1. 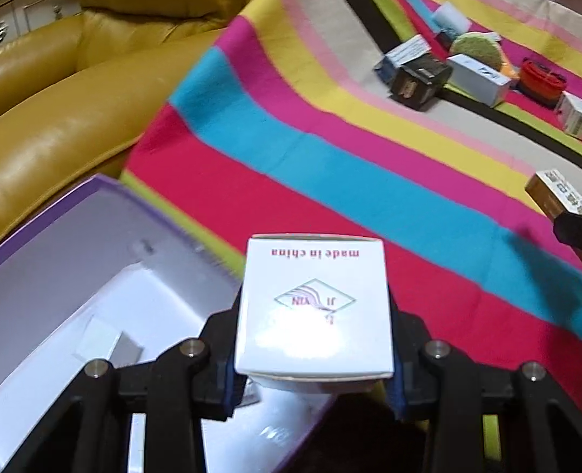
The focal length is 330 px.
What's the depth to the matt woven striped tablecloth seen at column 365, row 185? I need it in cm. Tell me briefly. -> Estimated at 25.0 centimeters.
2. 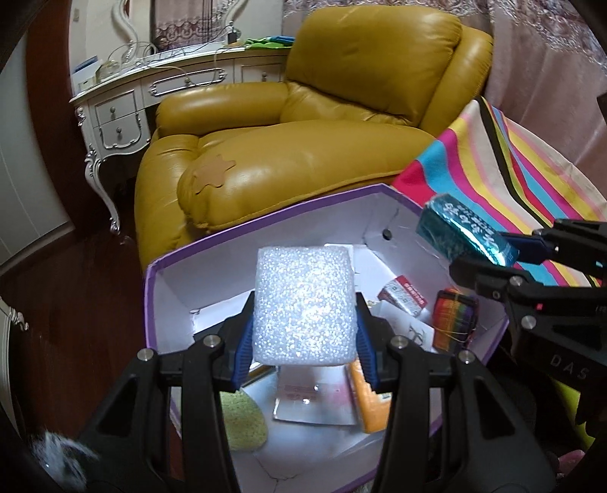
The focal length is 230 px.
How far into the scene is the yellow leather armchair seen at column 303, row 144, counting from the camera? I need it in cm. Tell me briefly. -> The depth is 28.6 centimeters.
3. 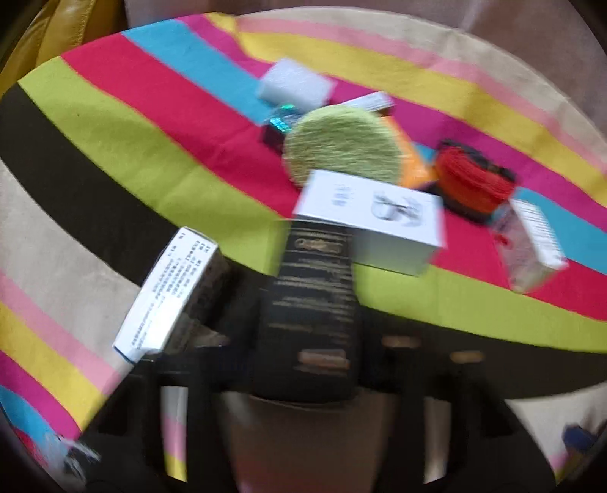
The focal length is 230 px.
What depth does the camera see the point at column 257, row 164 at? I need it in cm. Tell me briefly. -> Somewhere near 16.8 centimeters.
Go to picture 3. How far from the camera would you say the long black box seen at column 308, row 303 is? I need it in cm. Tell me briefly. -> That's 9.5 centimeters.
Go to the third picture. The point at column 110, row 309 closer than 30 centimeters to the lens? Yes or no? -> yes
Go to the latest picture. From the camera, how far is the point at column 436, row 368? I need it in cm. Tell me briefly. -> Its depth is about 6.6 centimeters.
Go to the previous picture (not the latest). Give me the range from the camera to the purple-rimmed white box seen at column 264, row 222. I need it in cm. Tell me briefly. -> 23.3 centimeters, roughly.
